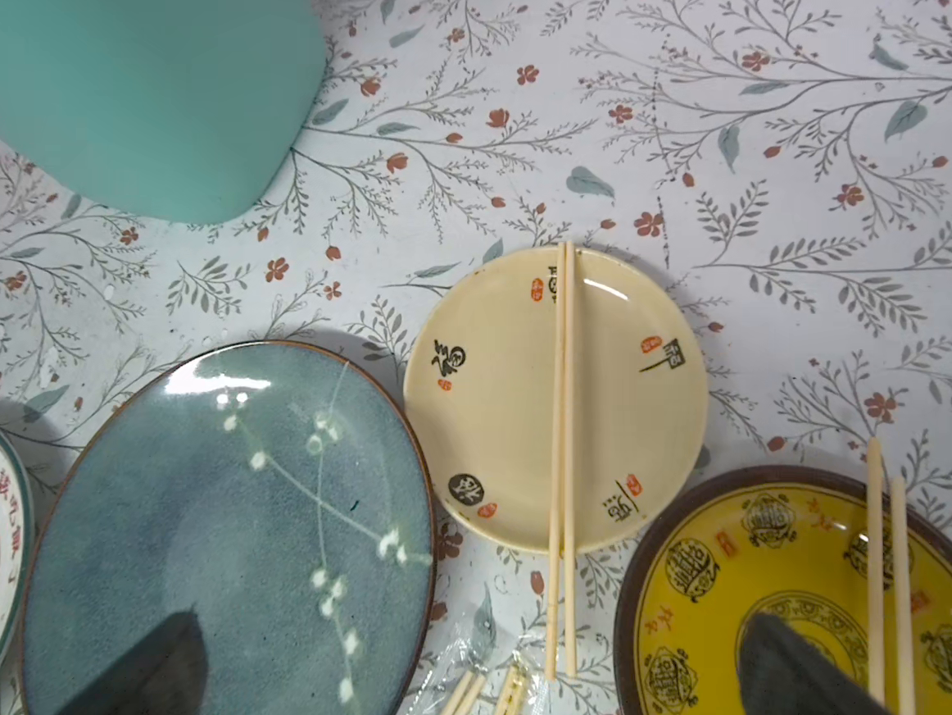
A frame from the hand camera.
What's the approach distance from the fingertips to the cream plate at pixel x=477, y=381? 19.9 cm in the pointing direction.
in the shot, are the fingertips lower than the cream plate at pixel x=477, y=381 Yes.
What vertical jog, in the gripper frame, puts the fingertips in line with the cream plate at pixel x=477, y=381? It's 6.9 cm down.
